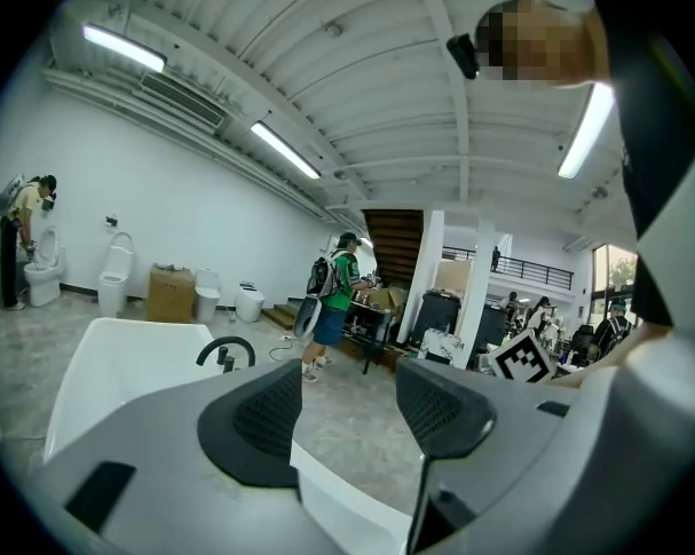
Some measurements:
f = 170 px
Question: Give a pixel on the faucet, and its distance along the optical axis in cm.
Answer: 226,351, 71cm

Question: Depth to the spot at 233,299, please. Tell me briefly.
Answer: 299cm or so.

